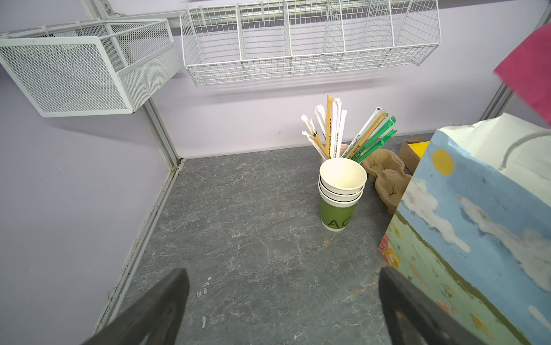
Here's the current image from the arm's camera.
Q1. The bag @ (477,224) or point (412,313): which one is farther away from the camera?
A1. bag @ (477,224)

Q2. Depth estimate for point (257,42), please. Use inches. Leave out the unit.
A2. 21.2

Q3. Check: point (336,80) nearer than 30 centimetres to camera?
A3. No.

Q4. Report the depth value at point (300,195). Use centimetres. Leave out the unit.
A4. 53.7

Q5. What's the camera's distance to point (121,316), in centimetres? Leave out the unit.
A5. 6.5

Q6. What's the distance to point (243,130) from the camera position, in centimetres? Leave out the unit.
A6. 69.0

